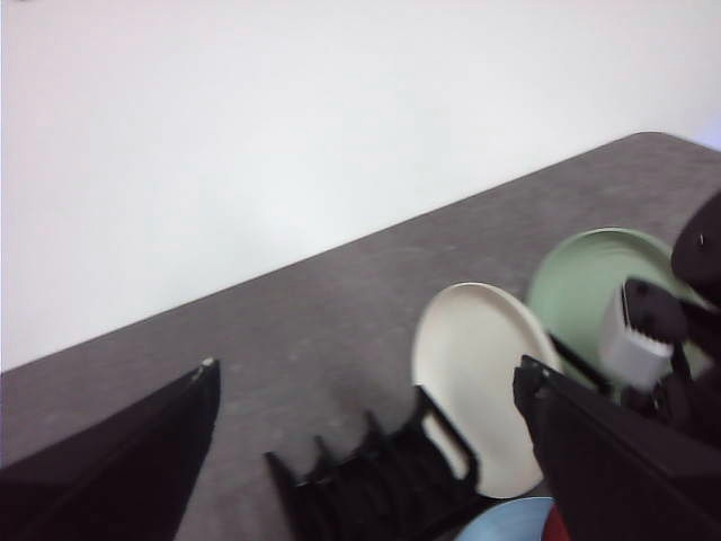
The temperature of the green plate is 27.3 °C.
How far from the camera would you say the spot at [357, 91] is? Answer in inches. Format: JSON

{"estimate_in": 32.5}

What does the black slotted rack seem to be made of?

It seems to be made of plastic or coated metal.

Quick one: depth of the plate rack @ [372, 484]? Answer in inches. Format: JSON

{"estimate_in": 21.1}

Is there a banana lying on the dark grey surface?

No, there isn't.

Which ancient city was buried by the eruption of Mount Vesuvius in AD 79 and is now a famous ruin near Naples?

Pompeii

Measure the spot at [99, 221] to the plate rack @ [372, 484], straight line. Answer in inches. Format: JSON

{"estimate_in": 21.7}

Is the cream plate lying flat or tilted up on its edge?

The cream plate is tilted up on its edge.

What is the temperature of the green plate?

The green plate's temperature is 27.3 °C.

